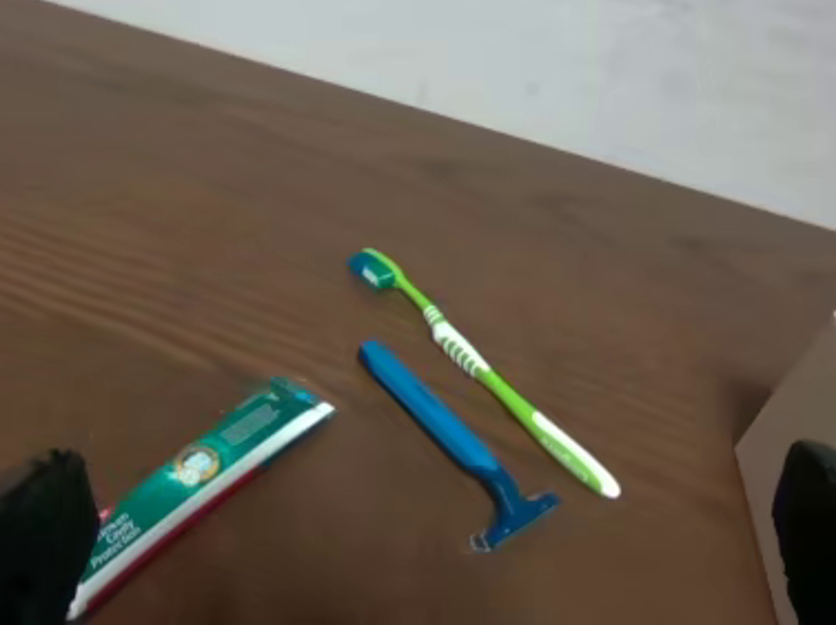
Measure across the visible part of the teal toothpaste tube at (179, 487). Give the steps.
True span ≈ 2.2 cm
Endpoints: (162, 465), (201, 513)
Span in the image = sqrt((201 - 162)^2 + (513 - 465)^2) = 62 px
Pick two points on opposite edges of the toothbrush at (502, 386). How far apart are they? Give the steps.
True span ≈ 18.1 cm
Endpoints: (358, 253), (617, 492)
Span in the image = sqrt((617 - 358)^2 + (492 - 253)^2) = 352 px
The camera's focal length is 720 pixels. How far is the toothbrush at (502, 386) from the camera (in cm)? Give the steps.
Distance = focal length * true span / span in the image = 720 * 18.1 / 352 = 37.0 cm
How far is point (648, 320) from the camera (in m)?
0.441
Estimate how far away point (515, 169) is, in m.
0.568
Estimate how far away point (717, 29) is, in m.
0.549
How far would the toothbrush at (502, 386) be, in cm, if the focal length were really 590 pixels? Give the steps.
Distance = focal length * true span / span in the image = 590 * 18.1 / 352 = 30.3 cm
